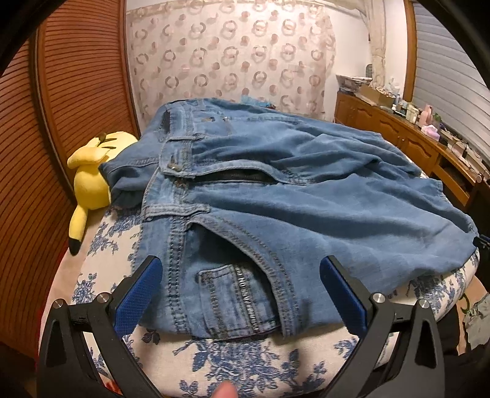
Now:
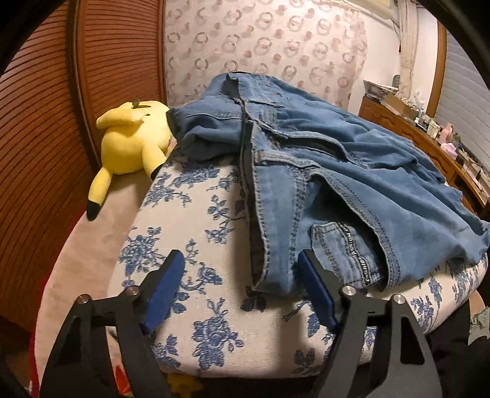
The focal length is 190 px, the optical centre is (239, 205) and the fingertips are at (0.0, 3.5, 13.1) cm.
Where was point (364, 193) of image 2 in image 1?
[266, 230]
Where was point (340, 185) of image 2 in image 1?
[229, 227]
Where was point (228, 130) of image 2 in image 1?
[145, 177]
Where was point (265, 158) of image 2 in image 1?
[149, 214]
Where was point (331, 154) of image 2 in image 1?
[254, 180]
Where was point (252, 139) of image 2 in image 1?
[145, 194]
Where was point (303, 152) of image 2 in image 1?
[214, 188]
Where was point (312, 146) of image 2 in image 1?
[227, 178]
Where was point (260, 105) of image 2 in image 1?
[176, 144]
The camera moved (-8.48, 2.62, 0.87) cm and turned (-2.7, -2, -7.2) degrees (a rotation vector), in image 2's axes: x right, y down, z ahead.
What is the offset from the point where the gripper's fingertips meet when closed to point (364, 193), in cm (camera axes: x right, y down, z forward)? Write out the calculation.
In image 1: (266, 230)
Lens distortion: too large to triangulate
Depth ≈ 13.8 cm
Right of the camera ≈ 10.8 cm
Down from the camera ≈ -1.1 cm
Offset = (right, down, depth) - fingertips = (10.8, -1.1, 13.8) - (0.0, 3.5, 13.1) = (10.8, -4.6, 0.7) cm
If I closed now, would that point be between the fingertips? no
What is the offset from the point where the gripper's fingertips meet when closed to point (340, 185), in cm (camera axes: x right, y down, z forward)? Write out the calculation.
In image 1: (229, 227)
Lens distortion: too large to triangulate
Depth ≈ 13.7 cm
Right of the camera ≈ 8.1 cm
Down from the camera ≈ -1.7 cm
Offset = (right, down, depth) - fingertips = (8.1, -1.7, 13.7) - (0.0, 3.5, 13.1) = (8.1, -5.2, 0.6) cm
If I closed now, would that point be between the fingertips? no
